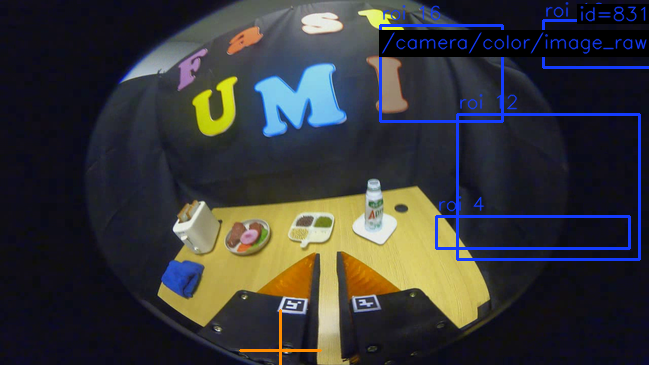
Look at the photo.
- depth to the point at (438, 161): 64.7 centimeters
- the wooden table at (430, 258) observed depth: 36.2 centimeters
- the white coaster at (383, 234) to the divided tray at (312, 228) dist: 24.4 centimeters
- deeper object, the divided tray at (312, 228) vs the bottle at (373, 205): the divided tray
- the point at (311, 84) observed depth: 50.7 centimeters
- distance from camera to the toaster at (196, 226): 42.8 centimeters
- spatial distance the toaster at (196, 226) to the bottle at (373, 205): 61.8 centimeters
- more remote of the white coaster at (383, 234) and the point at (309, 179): the point at (309, 179)
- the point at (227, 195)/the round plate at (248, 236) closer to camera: the round plate at (248, 236)
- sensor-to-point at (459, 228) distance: 59.9 centimeters
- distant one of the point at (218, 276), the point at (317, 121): the point at (317, 121)
